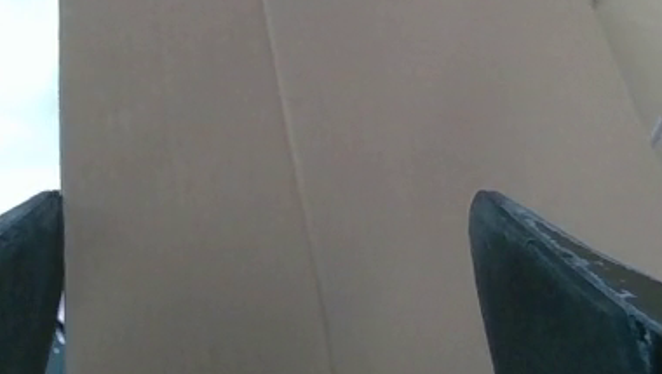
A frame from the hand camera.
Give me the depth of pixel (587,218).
Somewhere near 25.1 cm.
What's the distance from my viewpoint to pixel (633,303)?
Around 9.4 cm.
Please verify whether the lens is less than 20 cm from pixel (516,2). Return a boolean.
False
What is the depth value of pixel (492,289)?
13.9 cm from the camera.
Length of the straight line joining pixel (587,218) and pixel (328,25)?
~11.0 cm
